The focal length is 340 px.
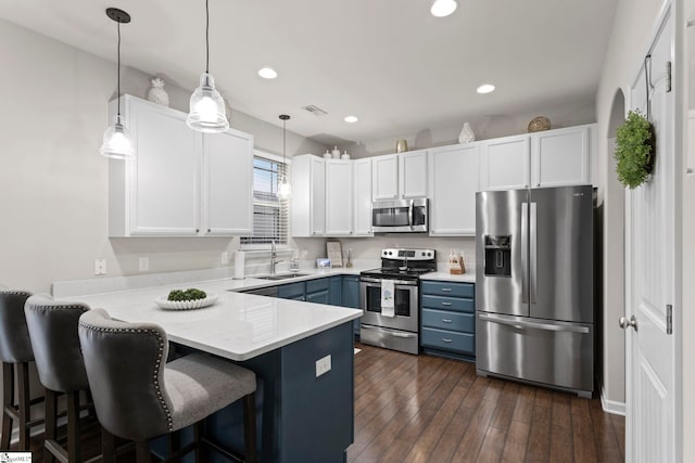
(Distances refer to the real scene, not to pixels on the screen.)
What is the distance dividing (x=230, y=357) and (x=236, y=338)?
16 centimetres

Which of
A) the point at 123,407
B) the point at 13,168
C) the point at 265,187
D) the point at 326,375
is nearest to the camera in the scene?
the point at 123,407

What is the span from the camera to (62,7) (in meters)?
2.10

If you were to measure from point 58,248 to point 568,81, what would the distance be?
14.5ft

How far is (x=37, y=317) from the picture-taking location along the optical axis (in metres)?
1.47

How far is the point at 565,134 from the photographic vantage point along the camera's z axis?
3.37m

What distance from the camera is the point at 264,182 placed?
14.1 feet

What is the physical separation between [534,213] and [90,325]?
318 cm

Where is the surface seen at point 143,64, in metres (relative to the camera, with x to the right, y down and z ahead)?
(-1.67, -1.37, 2.80)

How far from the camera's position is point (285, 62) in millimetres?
2783

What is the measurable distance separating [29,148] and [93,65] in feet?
2.64

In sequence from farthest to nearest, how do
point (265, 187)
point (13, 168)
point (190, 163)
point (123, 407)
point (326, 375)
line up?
point (265, 187) > point (190, 163) > point (13, 168) > point (326, 375) > point (123, 407)

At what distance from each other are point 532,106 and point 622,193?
65.0 inches

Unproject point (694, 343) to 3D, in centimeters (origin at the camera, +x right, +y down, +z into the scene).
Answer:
(92, 30, 90)

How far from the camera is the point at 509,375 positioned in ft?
10.3

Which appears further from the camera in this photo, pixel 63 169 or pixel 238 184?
pixel 238 184

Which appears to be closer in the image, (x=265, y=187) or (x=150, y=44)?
(x=150, y=44)

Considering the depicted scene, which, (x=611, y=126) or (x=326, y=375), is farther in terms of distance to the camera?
(x=611, y=126)

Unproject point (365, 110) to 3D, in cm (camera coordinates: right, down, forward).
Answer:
(20, -137, 385)

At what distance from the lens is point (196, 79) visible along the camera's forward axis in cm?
309

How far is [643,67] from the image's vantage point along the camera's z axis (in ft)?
4.71

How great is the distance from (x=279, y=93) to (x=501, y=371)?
341 cm

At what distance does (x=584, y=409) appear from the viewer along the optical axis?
105 inches
